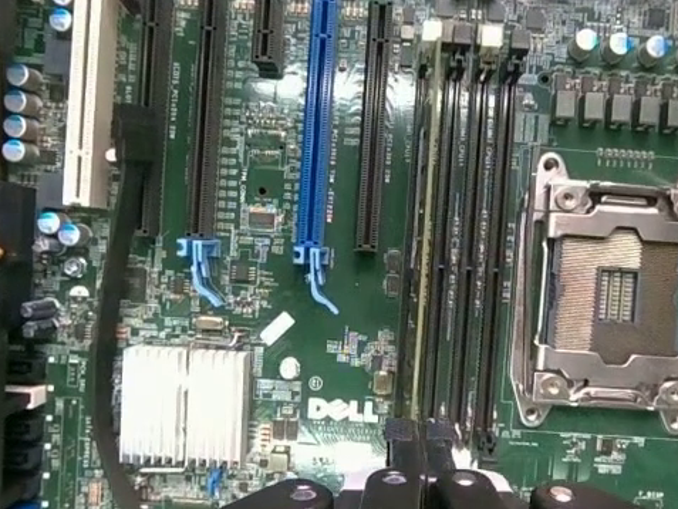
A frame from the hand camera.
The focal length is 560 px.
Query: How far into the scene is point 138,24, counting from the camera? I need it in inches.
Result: Approximately 8.5 in.
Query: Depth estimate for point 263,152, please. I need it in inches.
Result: I'd say 8.4 in.
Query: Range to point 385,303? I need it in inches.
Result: That's 8.3 in.
